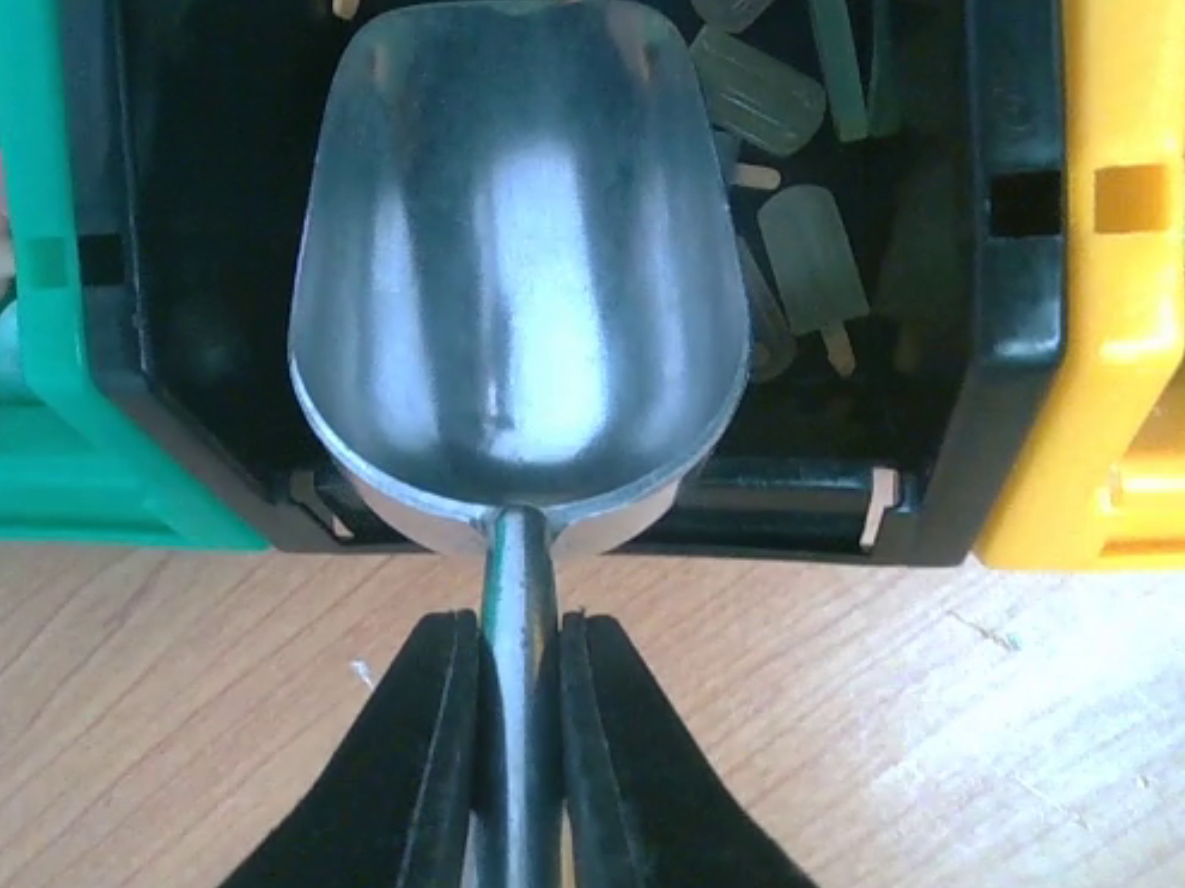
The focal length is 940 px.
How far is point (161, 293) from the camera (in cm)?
12.8
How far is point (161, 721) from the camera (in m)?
0.22
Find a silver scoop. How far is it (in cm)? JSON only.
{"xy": [520, 307], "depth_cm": 11.6}
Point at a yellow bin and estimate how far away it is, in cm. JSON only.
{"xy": [1155, 463], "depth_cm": 12.7}
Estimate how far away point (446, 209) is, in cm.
12.1
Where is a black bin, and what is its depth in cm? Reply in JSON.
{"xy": [202, 61], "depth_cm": 13.9}
